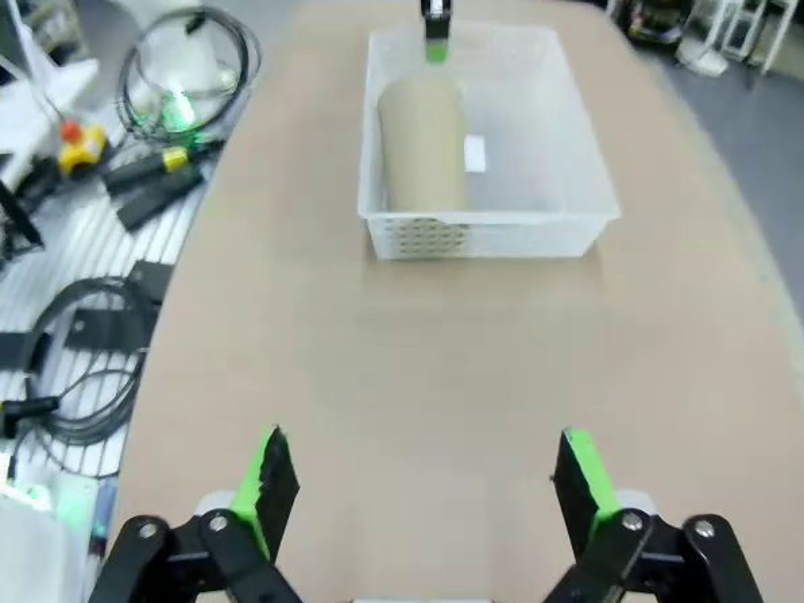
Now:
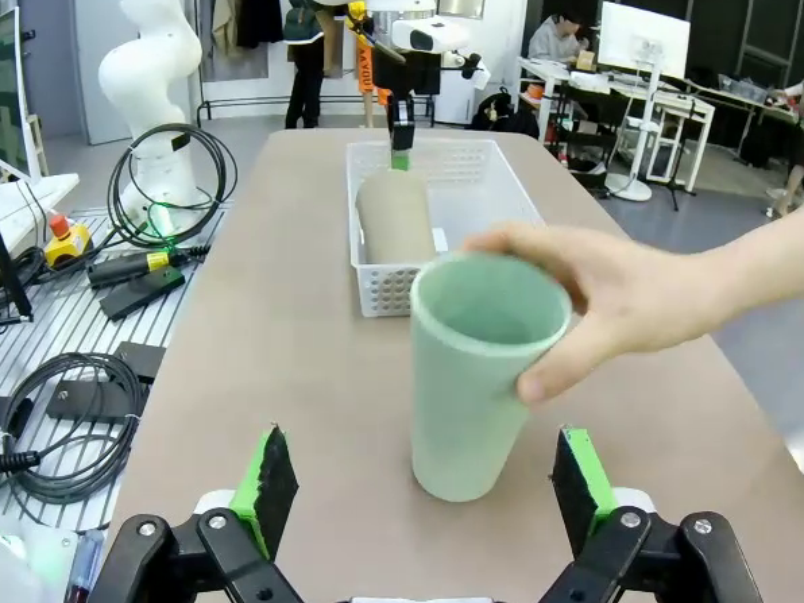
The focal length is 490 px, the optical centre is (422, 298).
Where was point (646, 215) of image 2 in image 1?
[718, 90]
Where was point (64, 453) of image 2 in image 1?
[83, 391]
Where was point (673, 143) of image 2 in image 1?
[754, 18]
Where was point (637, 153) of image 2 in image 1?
[714, 22]
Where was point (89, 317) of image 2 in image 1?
[106, 231]
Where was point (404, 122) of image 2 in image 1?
[437, 12]
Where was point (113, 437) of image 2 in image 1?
[129, 371]
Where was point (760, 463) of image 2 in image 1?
[793, 486]
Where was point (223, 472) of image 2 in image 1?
[217, 459]
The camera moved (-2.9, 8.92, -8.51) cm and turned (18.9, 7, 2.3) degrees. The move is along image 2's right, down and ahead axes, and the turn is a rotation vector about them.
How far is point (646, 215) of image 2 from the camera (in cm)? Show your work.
Same point in image 1: (718, 90)
Lens distortion: too large to triangulate
Estimated depth ≈ 268.3 cm
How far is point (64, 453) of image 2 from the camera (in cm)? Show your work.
Same point in image 1: (83, 391)
Lens distortion: too large to triangulate
Estimated depth ≈ 46.5 cm
